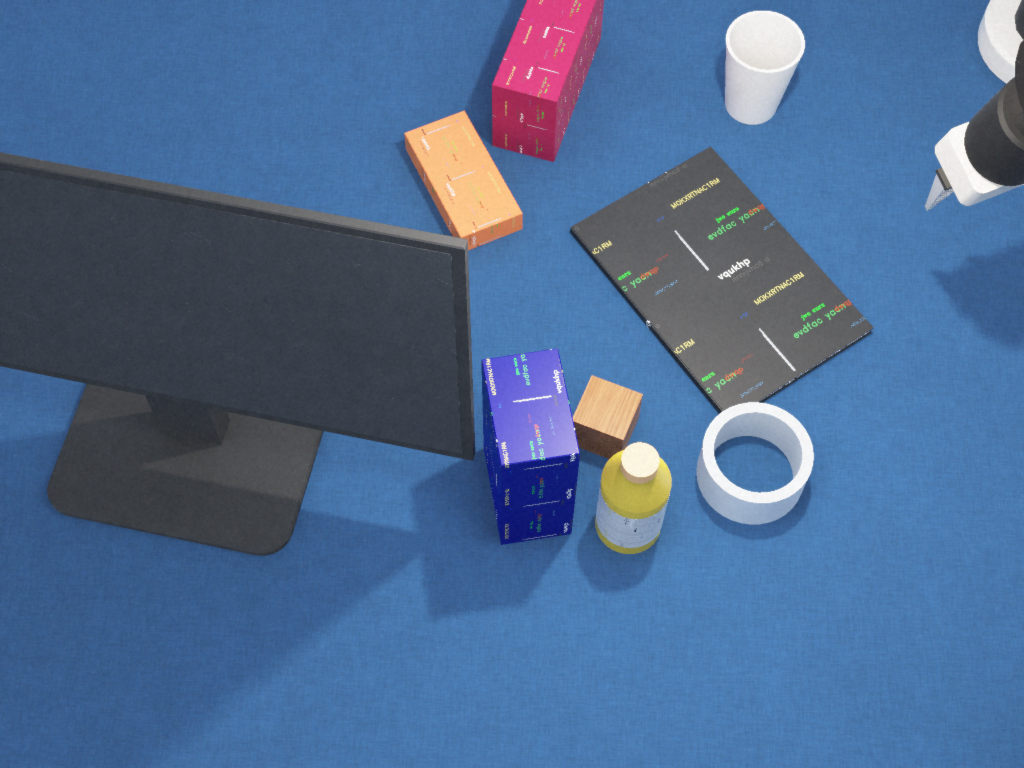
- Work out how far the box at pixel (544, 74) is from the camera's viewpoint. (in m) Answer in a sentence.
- It's about 1.43 m away.
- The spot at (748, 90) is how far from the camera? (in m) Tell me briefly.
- 1.47 m.
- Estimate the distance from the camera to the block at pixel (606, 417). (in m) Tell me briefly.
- Close to 1.32 m.
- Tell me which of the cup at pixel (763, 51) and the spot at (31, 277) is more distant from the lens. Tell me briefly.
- The cup at pixel (763, 51), I'd say.
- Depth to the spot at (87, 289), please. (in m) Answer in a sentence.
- The depth is 1.12 m.
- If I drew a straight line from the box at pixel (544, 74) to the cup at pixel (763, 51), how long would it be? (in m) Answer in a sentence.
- I'd say 0.23 m.
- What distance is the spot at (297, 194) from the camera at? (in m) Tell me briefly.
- Depth: 1.49 m.
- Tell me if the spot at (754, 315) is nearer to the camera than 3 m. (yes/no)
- yes
